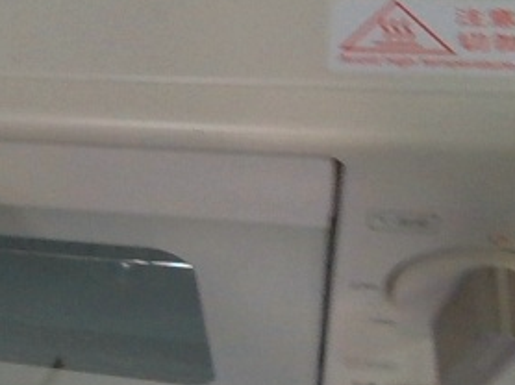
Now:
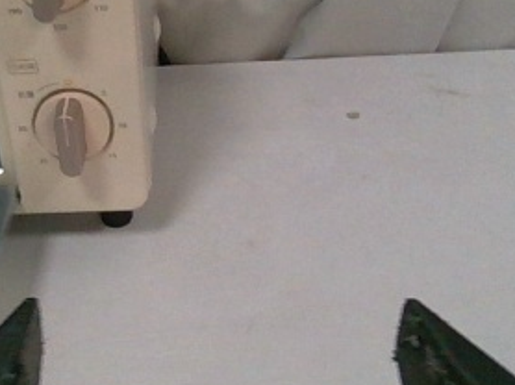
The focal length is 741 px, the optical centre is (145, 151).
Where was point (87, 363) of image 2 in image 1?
out of view
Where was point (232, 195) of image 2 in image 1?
out of view
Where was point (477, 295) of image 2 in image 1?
out of view
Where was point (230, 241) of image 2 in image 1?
out of view
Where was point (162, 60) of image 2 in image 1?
hidden
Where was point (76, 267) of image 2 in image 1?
out of view
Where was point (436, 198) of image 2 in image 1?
out of view
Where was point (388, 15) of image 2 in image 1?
out of view
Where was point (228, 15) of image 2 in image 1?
out of view
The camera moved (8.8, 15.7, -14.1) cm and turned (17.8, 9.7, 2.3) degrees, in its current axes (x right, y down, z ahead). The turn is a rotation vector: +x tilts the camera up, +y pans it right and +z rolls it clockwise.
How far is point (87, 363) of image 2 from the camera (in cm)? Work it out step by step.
In image 1: out of view, so can't triangulate
Depth by eye ~ 32.4 cm
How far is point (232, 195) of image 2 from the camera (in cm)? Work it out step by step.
In image 1: out of view, so can't triangulate
Depth by eye ~ 42.4 cm
